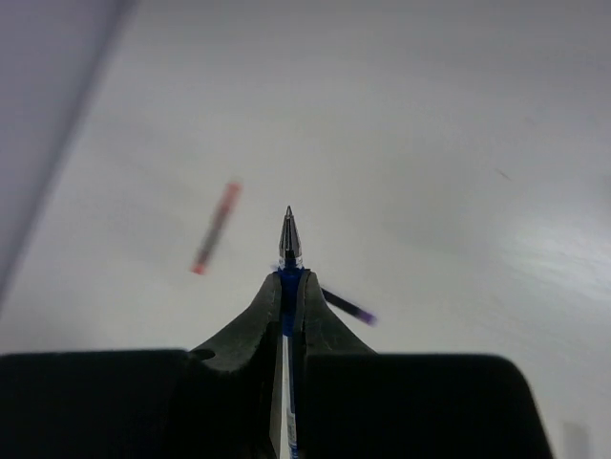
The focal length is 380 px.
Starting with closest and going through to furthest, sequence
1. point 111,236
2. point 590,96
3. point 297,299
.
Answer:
1. point 297,299
2. point 590,96
3. point 111,236

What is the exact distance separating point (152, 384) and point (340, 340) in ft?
0.180

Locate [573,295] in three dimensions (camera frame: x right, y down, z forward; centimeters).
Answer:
(19.4, 4.6, 27.2)

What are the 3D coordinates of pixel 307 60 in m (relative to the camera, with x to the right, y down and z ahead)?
(0.001, -0.187, 0.409)

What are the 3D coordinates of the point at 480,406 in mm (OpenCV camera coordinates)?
(14, 14, 31)

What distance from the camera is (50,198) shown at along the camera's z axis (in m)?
0.563

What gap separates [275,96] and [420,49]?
158 millimetres

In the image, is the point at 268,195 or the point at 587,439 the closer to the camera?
the point at 587,439

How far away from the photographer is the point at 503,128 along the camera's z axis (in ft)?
1.025

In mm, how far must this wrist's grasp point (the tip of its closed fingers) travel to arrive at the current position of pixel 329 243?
212

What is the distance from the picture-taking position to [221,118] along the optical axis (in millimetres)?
446

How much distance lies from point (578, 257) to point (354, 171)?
0.193 meters

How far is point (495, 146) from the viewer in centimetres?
31.3

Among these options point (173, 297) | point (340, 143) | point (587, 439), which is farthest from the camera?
point (173, 297)

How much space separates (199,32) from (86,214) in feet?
0.954

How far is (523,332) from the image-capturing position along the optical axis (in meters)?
0.281

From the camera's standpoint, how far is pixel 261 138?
16.37 inches

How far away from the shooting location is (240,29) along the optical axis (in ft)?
1.512

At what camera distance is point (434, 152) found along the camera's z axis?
0.333 meters

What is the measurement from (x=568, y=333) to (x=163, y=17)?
0.602 m

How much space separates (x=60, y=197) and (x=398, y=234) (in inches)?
19.63

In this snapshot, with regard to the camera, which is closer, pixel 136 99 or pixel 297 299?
pixel 297 299

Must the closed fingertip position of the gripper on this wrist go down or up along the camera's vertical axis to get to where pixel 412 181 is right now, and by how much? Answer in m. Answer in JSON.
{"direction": "up", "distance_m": 0.065}

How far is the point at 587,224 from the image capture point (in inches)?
10.87

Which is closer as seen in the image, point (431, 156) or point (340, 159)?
point (431, 156)

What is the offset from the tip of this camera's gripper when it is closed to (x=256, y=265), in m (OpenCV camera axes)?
(-0.047, 0.015, 0.239)

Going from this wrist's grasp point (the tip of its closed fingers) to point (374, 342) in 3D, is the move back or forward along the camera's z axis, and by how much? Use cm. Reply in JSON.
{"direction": "forward", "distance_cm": 17.6}
